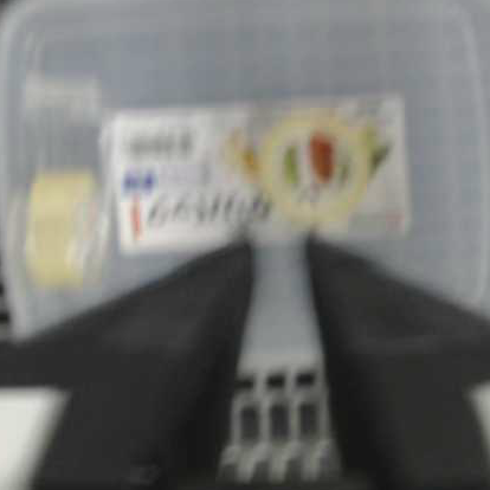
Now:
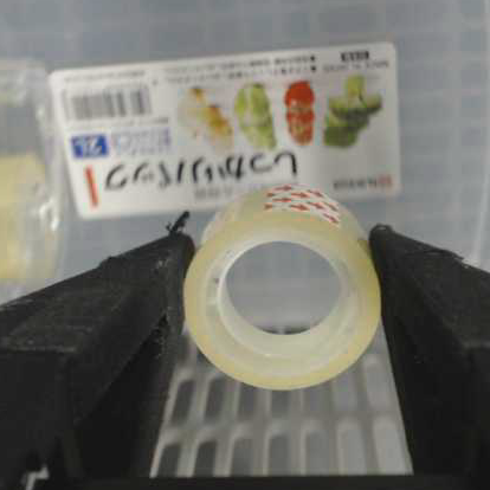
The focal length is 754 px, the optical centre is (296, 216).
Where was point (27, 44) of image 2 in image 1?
[98, 92]
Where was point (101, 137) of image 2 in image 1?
[150, 173]
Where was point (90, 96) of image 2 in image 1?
[145, 137]
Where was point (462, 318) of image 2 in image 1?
on the gripper
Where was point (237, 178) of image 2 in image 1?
[264, 214]
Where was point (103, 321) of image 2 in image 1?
on the gripper
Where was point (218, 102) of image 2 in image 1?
[252, 146]
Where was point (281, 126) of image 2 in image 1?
[305, 168]
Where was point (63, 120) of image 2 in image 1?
[119, 157]
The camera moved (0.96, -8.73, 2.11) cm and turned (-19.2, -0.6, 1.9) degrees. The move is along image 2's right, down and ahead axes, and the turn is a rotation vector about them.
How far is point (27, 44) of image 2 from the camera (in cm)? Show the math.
Match in image 1: (98, 92)
Lens distortion: small
With the camera's turn undone = (98, 92) rotated by (19.2, 0.6, -1.9) degrees = (74, -185)
Parallax in y = -185 - 44 = -229 px
Pixels from centre = -185 - 216 = -401 px
Depth = (focal length * move down - pixels from centre * move ahead) / parallax = (754 * (-8.73) - (-401) * 2.11) / (-229) = (-6582.42 - (-846.11)) / (-229) = -5736.31 / (-229) = 25.0 cm
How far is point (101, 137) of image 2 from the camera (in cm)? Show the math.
Match in image 1: (150, 173)
Lens distortion: small
With the camera's turn undone = (150, 173) rotated by (19.2, 0.6, -1.9) degrees = (141, -90)
Parallax in y = -90 - 137 = -227 px
Pixels from centre = -90 - 216 = -306 px
Depth = (focal length * move down - pixels from centre * move ahead) / parallax = (754 * (-8.73) - (-306) * 2.11) / (-227) = (-6582.42 - (-645.66)) / (-227) = -5936.76 / (-227) = 26.2 cm
